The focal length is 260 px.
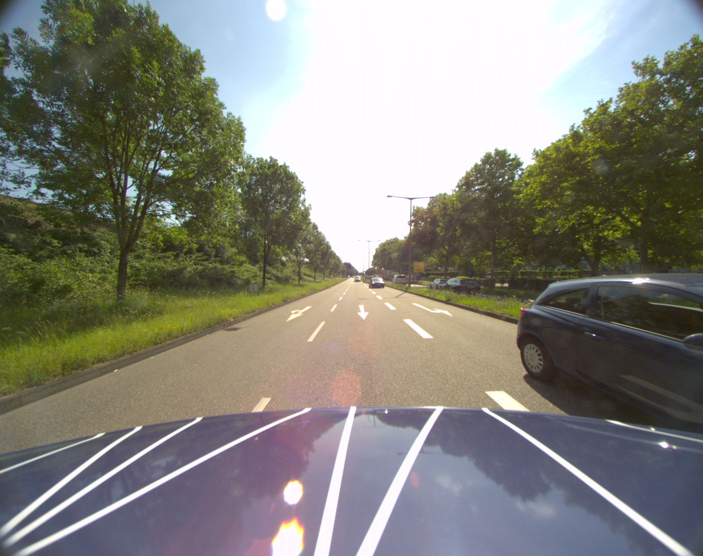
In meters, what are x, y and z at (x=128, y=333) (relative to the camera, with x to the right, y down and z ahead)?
(-5.50, 1.36, 6.36)

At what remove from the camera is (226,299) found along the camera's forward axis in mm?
14272

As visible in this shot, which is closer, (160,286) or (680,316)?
(680,316)

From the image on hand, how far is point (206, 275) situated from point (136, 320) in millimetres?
11935

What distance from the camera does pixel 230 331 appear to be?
28.0 ft

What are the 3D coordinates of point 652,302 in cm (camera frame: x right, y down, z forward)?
(275, 23, 232)

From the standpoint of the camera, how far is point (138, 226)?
959 cm

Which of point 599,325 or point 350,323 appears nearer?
point 599,325

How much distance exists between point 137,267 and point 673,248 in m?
38.9

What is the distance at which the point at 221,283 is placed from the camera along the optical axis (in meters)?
19.9

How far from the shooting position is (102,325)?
24.0ft

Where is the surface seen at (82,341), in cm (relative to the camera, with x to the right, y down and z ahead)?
(-589, 139, 567)

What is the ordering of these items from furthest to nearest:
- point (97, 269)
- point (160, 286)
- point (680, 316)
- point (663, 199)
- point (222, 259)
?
point (222, 259), point (160, 286), point (97, 269), point (663, 199), point (680, 316)

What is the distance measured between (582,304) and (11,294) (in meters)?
15.0

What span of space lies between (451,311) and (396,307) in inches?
124

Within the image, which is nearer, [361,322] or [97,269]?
[361,322]

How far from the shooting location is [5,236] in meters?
10.9

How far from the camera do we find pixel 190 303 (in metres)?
12.7

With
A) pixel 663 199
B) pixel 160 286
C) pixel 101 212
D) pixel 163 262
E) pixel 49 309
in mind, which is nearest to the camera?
pixel 101 212

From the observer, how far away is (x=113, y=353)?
493 cm

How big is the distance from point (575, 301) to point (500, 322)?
5.78m

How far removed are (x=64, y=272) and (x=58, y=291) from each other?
173 centimetres

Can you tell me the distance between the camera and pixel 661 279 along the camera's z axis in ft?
147
